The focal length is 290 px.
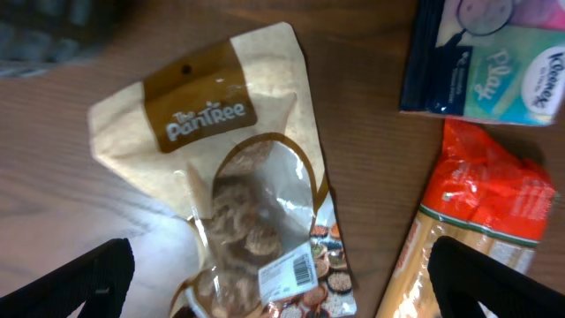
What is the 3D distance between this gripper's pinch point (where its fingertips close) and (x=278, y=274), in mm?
137

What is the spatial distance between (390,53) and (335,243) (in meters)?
0.15

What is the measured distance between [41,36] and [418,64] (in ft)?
0.69

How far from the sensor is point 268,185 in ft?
0.74

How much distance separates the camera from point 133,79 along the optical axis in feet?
0.70

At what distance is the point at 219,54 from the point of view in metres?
0.20

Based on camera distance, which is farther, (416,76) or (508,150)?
(508,150)

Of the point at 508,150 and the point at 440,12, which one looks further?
the point at 508,150

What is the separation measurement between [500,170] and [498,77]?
6.9 centimetres

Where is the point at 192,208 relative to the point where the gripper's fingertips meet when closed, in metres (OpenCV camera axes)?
(-0.054, -0.003, 0.083)

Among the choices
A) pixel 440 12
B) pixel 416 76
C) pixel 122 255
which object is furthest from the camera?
pixel 416 76

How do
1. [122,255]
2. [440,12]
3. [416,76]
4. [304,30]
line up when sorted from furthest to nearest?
[304,30] → [416,76] → [440,12] → [122,255]

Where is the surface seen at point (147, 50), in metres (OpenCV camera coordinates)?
(-0.097, -0.078, 0.209)

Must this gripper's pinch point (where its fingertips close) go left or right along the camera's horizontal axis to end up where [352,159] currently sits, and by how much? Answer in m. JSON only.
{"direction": "right", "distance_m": 0.056}

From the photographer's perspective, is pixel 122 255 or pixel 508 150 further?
pixel 508 150

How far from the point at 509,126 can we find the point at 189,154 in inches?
9.25

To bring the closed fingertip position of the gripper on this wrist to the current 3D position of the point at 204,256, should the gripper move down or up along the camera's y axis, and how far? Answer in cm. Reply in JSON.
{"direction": "down", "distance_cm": 3.6}

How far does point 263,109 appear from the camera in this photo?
208 millimetres

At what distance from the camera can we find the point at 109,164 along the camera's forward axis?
18.3 centimetres

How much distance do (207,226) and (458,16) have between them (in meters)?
0.19

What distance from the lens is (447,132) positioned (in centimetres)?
20.5

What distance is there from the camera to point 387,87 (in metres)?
0.21

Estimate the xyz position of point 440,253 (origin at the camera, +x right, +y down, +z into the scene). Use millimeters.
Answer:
(48, 29, 85)

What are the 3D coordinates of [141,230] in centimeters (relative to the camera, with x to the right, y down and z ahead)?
(-11.4, 6.0, 23.6)

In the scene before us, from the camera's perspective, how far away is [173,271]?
9.55 inches

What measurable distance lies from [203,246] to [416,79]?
0.589 feet

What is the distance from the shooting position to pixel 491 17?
0.493 feet
